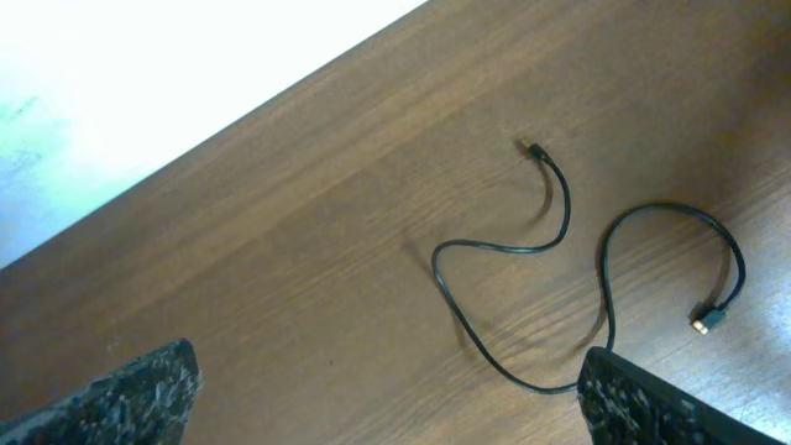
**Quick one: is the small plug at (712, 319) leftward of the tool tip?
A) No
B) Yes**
A) No

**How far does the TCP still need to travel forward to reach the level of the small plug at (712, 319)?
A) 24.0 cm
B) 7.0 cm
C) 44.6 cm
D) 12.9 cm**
A) 24.0 cm

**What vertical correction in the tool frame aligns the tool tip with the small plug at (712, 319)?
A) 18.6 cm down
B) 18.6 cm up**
A) 18.6 cm down

